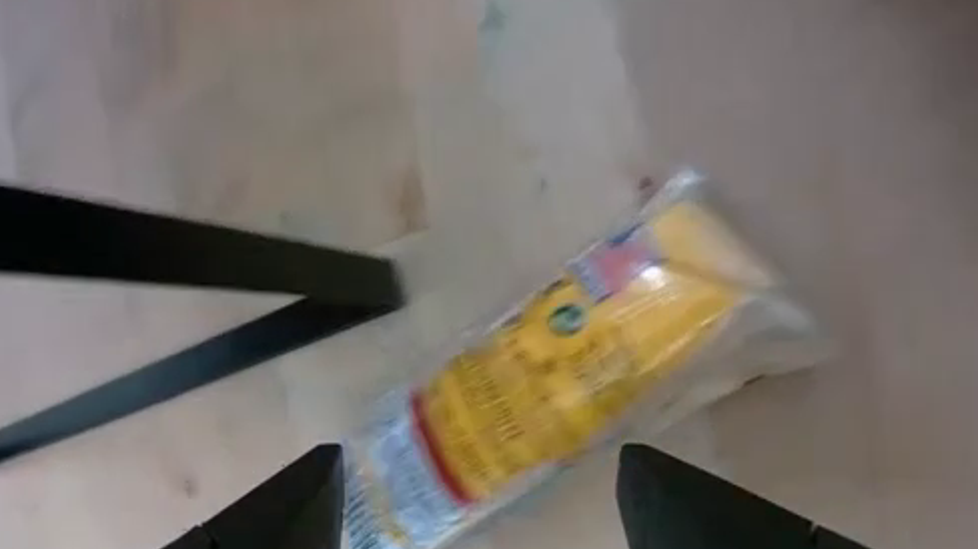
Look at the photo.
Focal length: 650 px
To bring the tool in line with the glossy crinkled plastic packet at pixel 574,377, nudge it right.
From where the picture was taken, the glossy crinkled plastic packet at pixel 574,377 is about 11cm away.
